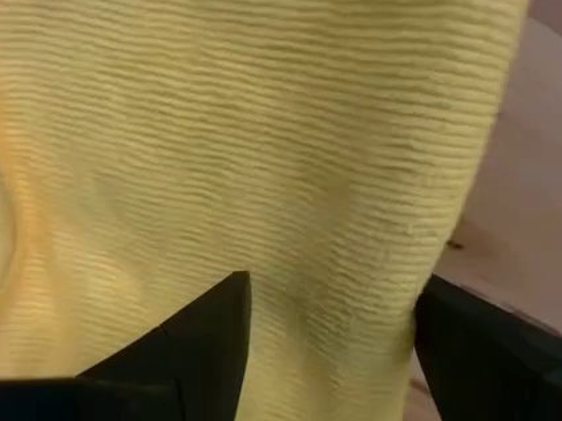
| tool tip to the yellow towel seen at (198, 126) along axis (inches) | 0.6 |
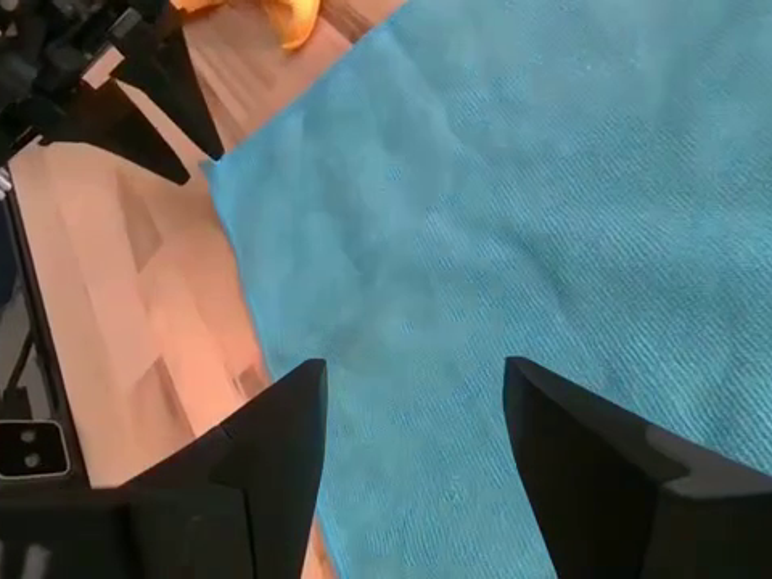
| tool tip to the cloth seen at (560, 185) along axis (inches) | 5.1 |
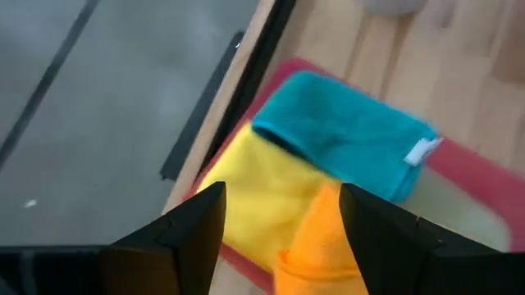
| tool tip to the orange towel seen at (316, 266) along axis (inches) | 2.5 |
